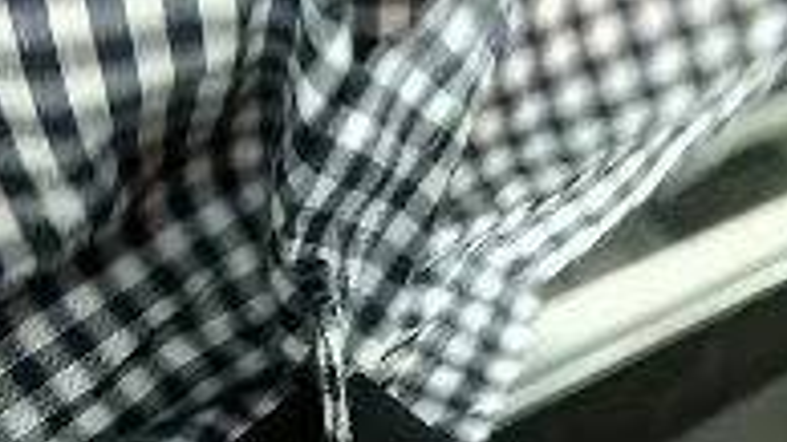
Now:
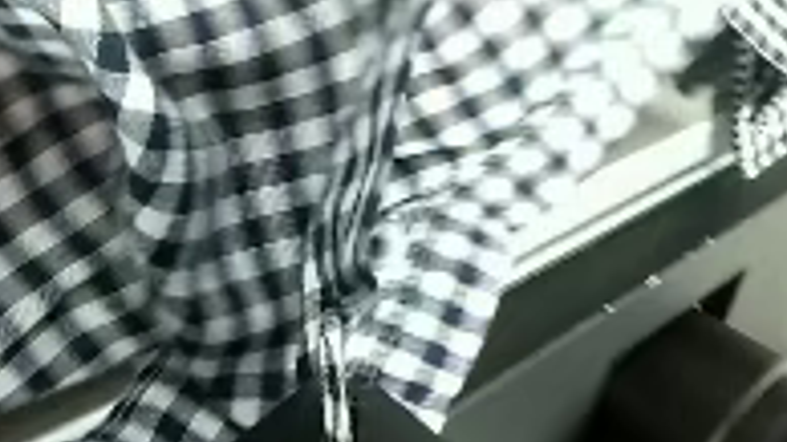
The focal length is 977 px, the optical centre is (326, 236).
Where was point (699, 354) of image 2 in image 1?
out of view
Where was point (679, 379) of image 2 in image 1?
out of view
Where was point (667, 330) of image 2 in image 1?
out of view
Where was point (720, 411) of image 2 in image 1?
out of view
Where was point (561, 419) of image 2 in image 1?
out of view
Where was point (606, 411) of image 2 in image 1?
out of view
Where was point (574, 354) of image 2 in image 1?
out of view
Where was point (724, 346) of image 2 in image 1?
out of view
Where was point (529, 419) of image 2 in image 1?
out of view
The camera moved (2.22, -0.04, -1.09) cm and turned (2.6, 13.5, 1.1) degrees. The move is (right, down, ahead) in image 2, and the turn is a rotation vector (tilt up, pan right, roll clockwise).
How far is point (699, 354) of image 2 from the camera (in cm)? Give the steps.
Same point in image 1: out of view, so can't triangulate
Estimated depth ≈ 45.9 cm
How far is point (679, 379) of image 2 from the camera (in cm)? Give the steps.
Same point in image 1: out of view, so can't triangulate
Estimated depth ≈ 45.1 cm
